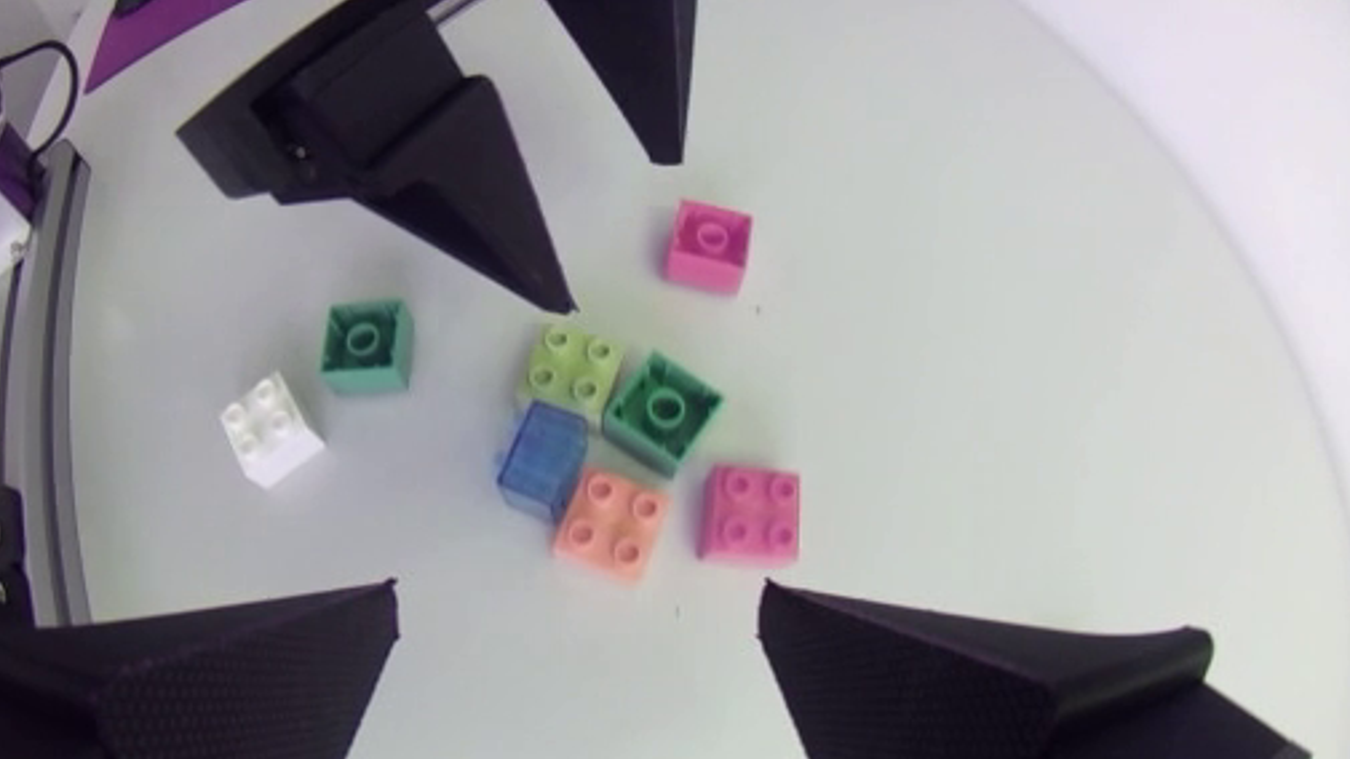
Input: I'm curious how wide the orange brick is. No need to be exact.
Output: 3 centimetres.
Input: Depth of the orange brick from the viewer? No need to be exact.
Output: 20 centimetres.
